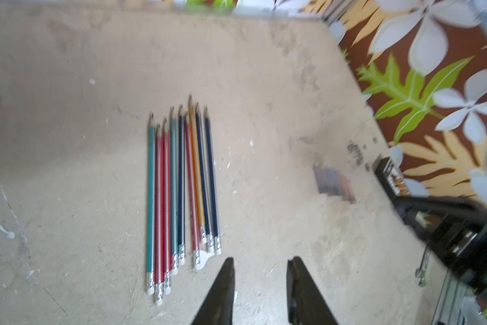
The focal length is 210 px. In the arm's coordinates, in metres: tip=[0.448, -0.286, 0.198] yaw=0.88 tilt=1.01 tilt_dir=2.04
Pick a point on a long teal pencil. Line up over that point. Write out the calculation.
Long teal pencil: pixel (152, 130)
Going straight down, the gripper lands at: (175, 260)
Offset right in the picture ≈ -0.048 m
Offset up in the picture ≈ 0.137 m
Picture right, in the arm's axes = (cos(yaw), sin(yaw)) = (cos(0.88), sin(0.88)) = (0.637, 0.771)
Picture up, in the arm's axes = (-sin(yaw), cos(yaw)) = (-0.771, 0.637)
Move = offset right * picture right + offset up * picture up = -0.048 * (0.637, 0.771) + 0.137 * (-0.771, 0.637) = (-0.136, 0.050) m
Goal = tip + move = (0.448, -0.286) + (-0.136, 0.050) = (0.312, -0.236) m
Length of the move = sqrt((-0.136)^2 + 0.050^2) = 0.145 m
Already lined up (within 0.02 m)? 0.145 >= 0.02, so no
